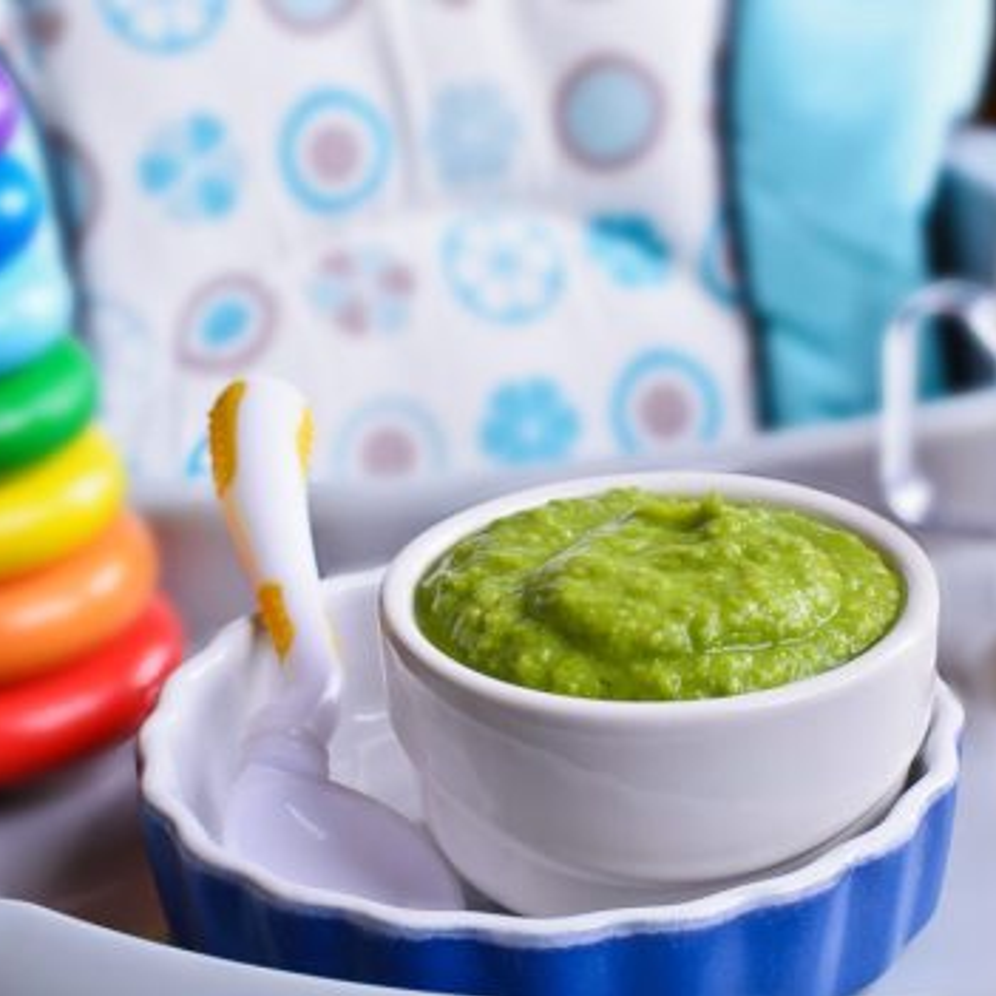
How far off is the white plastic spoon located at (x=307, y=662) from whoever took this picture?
~44.8 centimeters
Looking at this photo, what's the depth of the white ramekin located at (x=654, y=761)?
~40.5 centimeters
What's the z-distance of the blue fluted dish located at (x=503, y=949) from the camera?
~41.9 centimeters
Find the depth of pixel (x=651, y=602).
~41.8 centimeters
